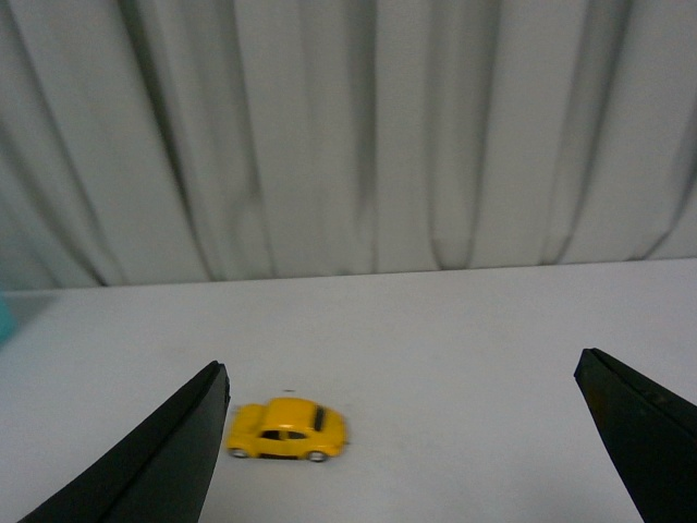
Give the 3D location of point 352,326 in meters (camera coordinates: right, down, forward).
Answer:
(0.004, 0.071, 0.518)

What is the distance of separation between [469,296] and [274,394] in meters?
0.273

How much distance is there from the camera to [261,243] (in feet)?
1.919

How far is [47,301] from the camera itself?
0.619m

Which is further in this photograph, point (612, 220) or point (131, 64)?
point (612, 220)

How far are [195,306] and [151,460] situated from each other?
21.25 inches

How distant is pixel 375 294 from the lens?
57.1cm

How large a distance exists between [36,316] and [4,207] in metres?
0.149

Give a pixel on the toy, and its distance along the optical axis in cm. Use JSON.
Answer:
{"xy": [285, 430], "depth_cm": 35.6}

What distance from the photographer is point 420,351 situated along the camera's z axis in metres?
0.473

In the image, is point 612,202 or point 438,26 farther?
point 612,202

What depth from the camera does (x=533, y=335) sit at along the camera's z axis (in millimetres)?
482

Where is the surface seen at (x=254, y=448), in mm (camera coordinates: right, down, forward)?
(-80, 154, 367)

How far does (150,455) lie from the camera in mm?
70

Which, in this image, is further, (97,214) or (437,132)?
(97,214)

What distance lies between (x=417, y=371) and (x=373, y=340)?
0.067 meters

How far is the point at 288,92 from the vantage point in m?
0.447

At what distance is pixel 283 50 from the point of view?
1.386 feet
